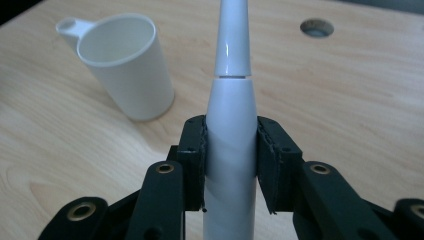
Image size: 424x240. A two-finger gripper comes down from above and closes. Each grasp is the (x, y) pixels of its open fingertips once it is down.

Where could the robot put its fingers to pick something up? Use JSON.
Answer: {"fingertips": [[88, 78], [168, 48]]}

